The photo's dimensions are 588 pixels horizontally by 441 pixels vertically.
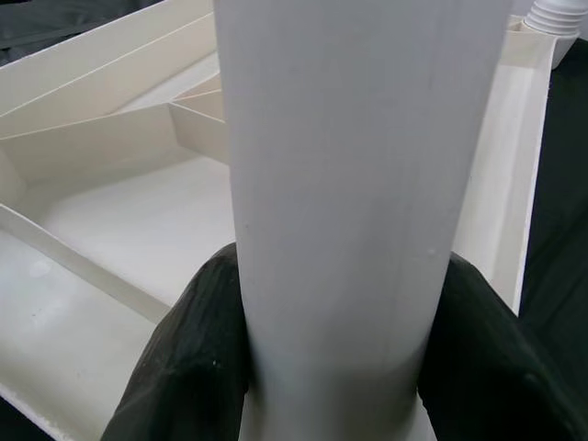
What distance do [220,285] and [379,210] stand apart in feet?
0.103

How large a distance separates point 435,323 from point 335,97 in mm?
43

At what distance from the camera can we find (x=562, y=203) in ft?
0.679

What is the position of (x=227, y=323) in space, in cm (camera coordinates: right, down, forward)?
(-1.1, 1.8, 6.0)

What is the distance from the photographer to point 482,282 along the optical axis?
0.066 metres

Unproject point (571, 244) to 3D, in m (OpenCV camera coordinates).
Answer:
(0.142, 0.015, 0.188)

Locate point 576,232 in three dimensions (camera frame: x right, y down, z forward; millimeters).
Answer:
(149, 9, 193)

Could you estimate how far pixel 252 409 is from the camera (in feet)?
0.240

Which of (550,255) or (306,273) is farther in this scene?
(550,255)

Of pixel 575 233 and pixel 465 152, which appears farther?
pixel 575 233

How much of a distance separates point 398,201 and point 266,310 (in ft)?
0.089

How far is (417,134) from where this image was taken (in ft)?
0.163

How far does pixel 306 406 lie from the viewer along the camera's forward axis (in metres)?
0.065

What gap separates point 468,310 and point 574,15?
371 mm

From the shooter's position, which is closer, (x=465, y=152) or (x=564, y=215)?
(x=465, y=152)

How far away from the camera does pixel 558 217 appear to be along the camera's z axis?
0.199 metres

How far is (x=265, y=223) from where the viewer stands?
5.6cm

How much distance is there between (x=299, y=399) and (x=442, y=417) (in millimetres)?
25

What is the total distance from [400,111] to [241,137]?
0.91 inches

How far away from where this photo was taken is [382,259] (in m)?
0.053

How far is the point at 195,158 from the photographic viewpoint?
0.705 ft
